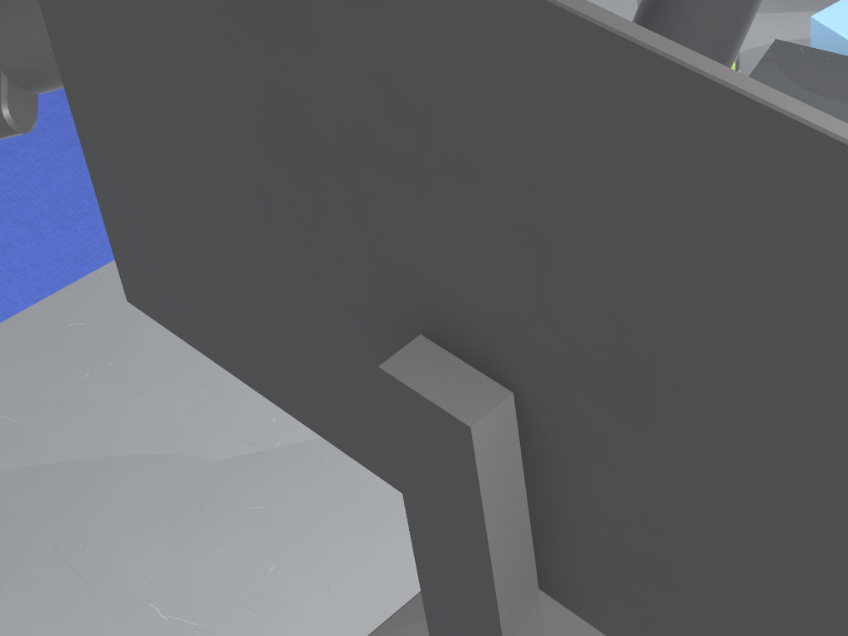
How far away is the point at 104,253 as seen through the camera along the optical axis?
101.16 inches

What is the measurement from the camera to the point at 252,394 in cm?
129.5

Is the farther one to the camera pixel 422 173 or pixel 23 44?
pixel 23 44

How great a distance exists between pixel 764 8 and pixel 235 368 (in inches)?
23.49

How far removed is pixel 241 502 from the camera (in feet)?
4.04

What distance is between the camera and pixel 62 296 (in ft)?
4.53

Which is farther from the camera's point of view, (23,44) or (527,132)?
(23,44)

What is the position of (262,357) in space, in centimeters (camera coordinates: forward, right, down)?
(105.2, -7.9, 1.9)

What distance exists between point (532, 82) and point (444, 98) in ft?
0.19

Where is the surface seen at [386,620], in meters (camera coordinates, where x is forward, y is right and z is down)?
(1.146, -0.020, 0.162)

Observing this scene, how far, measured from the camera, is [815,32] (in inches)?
56.45

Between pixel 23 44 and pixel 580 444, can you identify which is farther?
pixel 23 44

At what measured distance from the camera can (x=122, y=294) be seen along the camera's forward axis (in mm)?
1375

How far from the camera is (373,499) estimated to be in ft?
4.01

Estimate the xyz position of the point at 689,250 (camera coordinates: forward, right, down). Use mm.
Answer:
(731, 91, -23)

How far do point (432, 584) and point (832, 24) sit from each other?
598 mm

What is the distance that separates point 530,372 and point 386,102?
0.410 feet

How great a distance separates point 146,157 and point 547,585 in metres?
0.28

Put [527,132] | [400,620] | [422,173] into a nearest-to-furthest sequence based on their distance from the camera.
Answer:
[527,132] < [422,173] < [400,620]

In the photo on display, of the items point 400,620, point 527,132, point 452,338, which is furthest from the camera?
point 400,620

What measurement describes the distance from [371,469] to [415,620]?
143 mm

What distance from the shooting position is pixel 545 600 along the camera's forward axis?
3.746 feet

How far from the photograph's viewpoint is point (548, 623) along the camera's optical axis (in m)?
1.13
